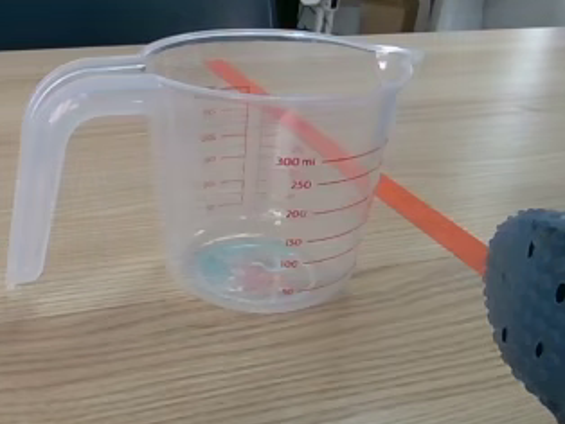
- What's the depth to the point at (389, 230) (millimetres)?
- 339 millimeters
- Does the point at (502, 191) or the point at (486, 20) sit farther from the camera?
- The point at (486, 20)
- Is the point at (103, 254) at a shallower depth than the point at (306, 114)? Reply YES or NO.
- NO
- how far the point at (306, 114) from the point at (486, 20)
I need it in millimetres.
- 2135 millimeters
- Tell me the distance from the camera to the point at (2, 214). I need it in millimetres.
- 314 millimeters
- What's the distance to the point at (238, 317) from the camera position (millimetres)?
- 261 millimeters
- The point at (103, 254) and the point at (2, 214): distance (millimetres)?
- 61 millimeters
